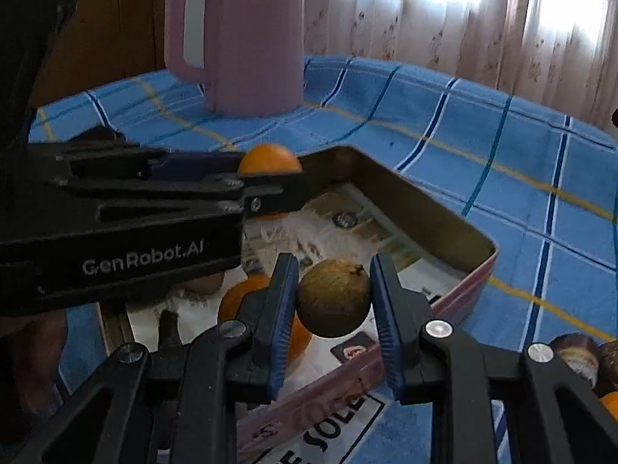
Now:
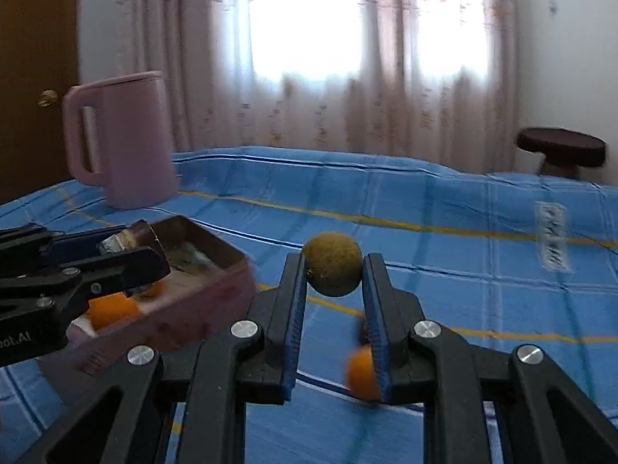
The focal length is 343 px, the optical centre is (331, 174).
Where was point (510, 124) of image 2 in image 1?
[608, 98]
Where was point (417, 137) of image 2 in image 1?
[523, 86]
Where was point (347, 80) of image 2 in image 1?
[467, 11]
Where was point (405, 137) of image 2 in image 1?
[513, 84]
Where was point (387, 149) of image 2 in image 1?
hidden
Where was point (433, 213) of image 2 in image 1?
out of view
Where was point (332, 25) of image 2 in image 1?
out of view
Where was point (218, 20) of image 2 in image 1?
out of view
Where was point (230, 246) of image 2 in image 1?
[462, 219]
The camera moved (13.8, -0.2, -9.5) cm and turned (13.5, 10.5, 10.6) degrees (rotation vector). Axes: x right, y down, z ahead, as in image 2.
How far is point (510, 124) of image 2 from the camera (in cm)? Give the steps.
In image 1: (608, 98)
Lens distortion: too large to triangulate
Estimated depth ≈ 219.3 cm
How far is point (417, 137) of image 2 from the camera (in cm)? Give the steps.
In image 1: (523, 86)
Lens distortion: too large to triangulate
Estimated depth ≈ 173.7 cm
